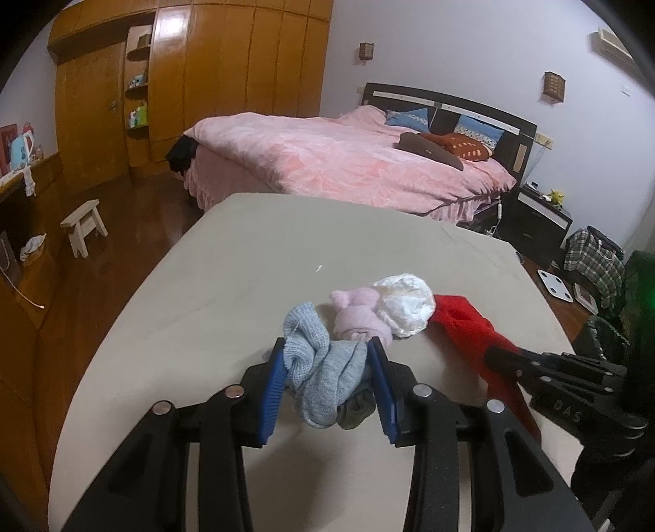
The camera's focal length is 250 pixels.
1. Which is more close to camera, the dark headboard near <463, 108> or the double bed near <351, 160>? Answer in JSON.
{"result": "double bed"}
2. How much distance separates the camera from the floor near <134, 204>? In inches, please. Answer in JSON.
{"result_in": 62.6}
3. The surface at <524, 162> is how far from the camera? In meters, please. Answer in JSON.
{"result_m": 1.430}
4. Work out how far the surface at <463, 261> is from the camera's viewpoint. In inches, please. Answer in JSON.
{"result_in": 13.4}
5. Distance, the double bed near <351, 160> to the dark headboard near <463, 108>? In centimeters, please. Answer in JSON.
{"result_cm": 198.2}
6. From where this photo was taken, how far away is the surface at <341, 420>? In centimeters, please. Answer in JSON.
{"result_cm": 10.3}
